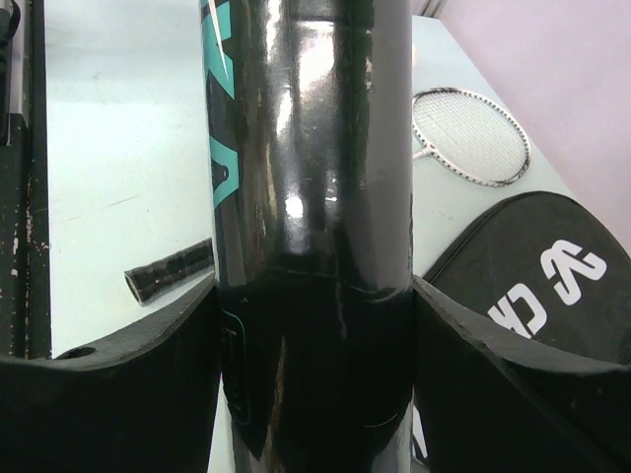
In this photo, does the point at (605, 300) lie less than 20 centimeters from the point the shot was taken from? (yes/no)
no
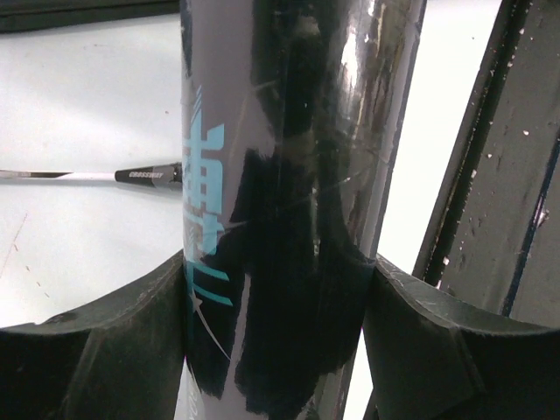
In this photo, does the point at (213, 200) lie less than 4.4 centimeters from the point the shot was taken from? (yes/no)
no
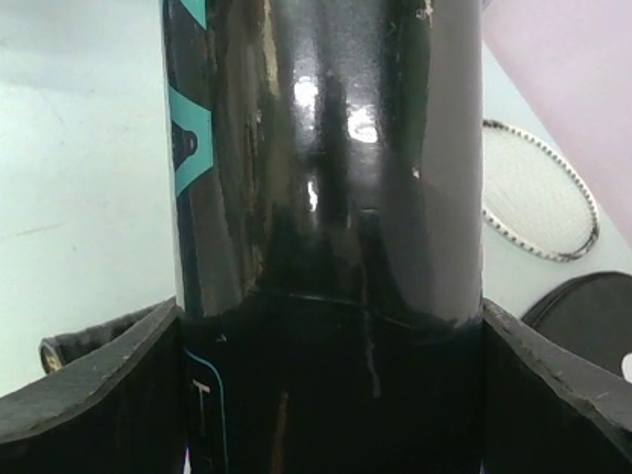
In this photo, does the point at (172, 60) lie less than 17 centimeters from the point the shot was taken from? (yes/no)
yes
